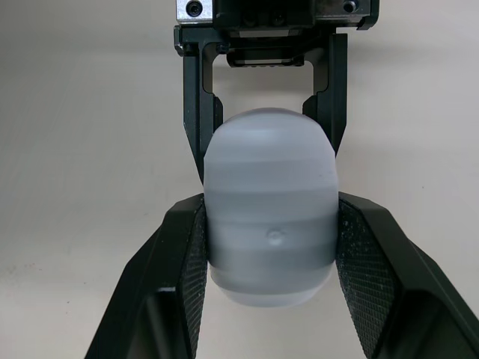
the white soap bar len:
6.1 centimetres
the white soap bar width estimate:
3.9 centimetres
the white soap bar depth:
7.9 centimetres
